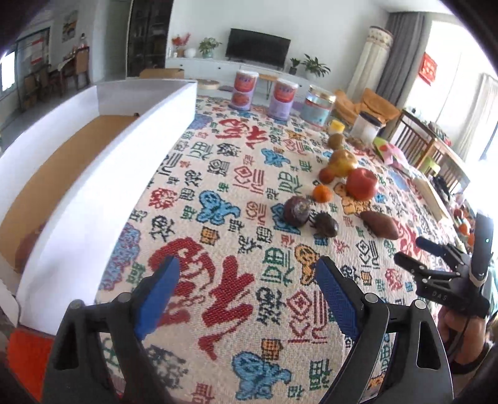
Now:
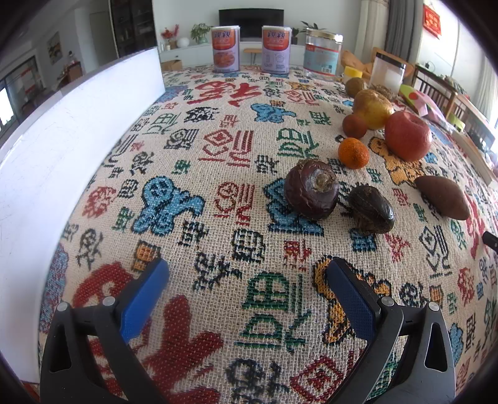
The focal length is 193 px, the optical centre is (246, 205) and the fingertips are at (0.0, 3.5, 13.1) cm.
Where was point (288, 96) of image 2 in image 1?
[285, 145]
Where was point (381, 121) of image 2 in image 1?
[346, 172]
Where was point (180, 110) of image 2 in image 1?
[212, 142]
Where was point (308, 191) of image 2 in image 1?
[295, 212]
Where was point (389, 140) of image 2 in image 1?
[348, 186]
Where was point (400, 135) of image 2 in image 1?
[355, 184]
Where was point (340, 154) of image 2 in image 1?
[314, 194]
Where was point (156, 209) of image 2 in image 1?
[211, 210]
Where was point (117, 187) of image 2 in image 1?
[177, 191]
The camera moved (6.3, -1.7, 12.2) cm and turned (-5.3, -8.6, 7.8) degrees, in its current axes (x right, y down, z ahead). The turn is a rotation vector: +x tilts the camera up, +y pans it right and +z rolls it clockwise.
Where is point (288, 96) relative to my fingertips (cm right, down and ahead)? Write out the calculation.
Match in image 1: (285, 145)
Lens distortion: too large to triangulate
Depth ≈ 27.3 cm
Right of the camera ≈ 6.8 cm
Down from the camera ≈ -17.8 cm
Offset = (right, down, depth) − fingertips = (6.8, -17.8, 27.3) − (0.0, 3.5, 13.1) = (6.8, -21.3, 14.2) cm
Between the fingers? no
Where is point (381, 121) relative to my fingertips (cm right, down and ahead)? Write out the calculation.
Match in image 1: (346, 172)
Lens distortion: too large to triangulate
Depth ≈ 19.3 cm
Right of the camera ≈ 18.1 cm
Down from the camera ≈ -11.2 cm
Offset = (right, down, depth) − fingertips = (18.1, -11.2, 19.3) − (0.0, 3.5, 13.1) = (18.1, -14.7, 6.2) cm
Between the fingers? no
